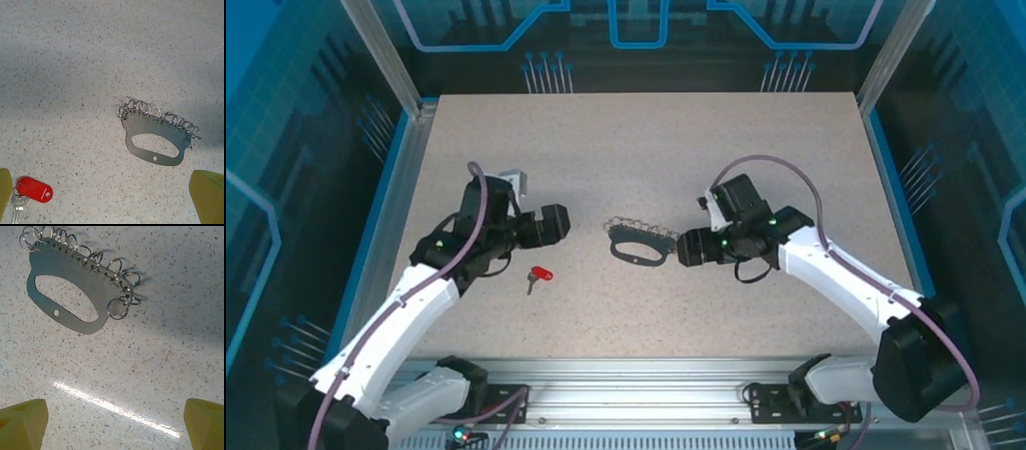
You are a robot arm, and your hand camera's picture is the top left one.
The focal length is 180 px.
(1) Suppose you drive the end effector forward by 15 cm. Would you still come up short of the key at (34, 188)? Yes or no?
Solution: no
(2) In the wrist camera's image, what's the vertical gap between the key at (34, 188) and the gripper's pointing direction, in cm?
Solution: Go 12 cm down.
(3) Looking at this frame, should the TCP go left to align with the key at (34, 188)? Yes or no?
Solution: yes
